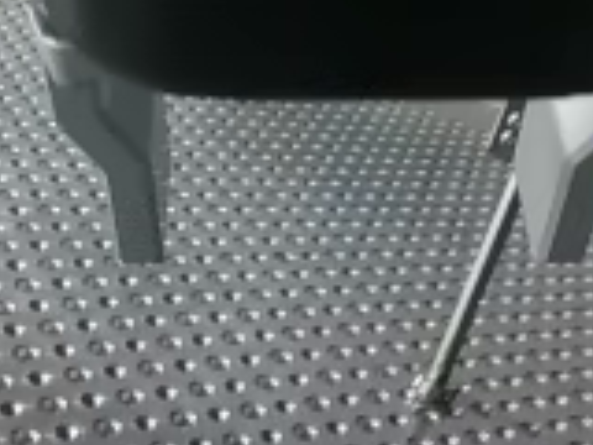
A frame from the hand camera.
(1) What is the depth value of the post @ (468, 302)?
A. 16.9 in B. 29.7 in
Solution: A
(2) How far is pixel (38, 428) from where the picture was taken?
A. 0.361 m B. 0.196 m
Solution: A
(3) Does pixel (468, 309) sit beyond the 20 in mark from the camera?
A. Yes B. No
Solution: B
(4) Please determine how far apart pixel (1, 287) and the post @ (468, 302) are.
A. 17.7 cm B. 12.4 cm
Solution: A
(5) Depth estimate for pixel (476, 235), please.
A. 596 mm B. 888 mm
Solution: A
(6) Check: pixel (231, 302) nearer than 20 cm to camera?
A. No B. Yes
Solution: A
